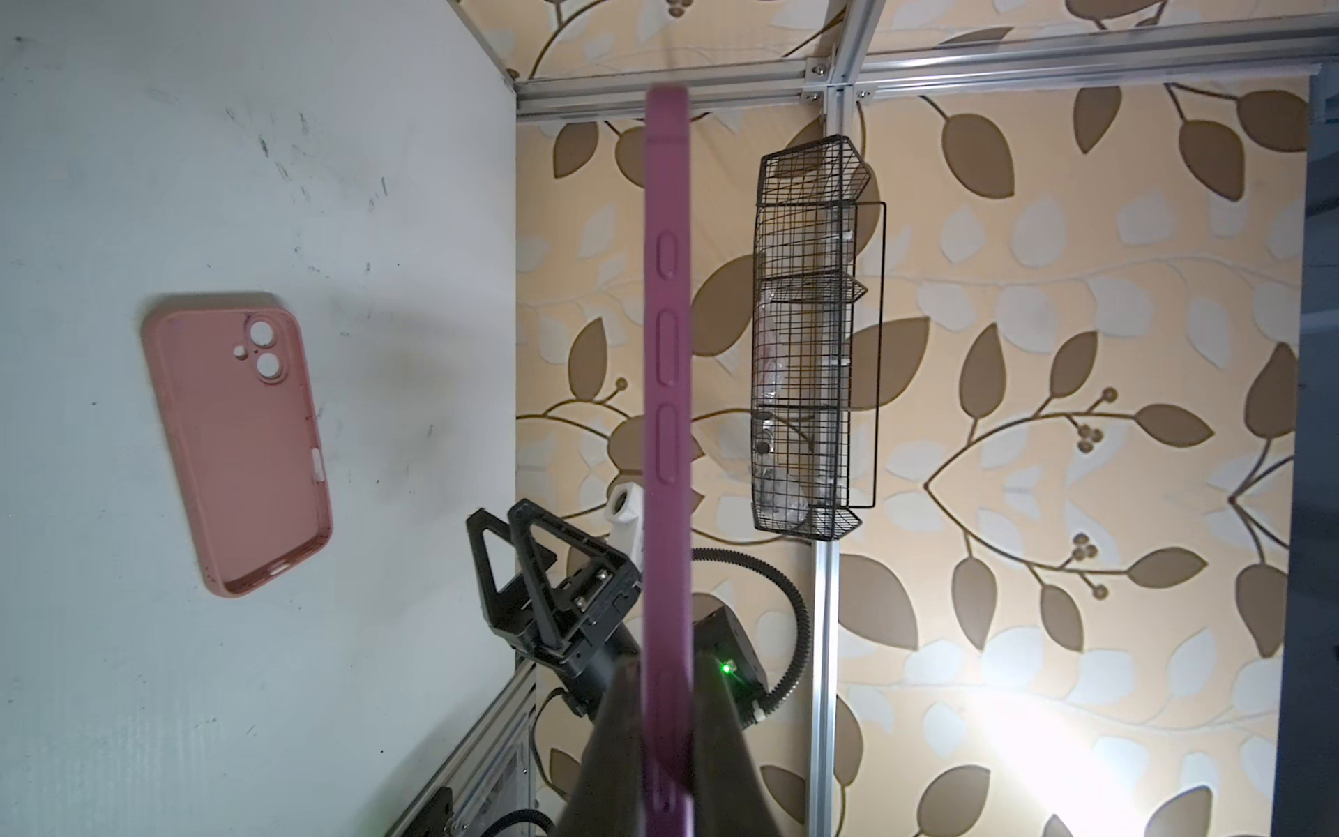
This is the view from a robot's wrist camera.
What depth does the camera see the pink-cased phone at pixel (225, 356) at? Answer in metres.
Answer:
0.260m
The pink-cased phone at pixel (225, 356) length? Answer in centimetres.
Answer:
15.3cm
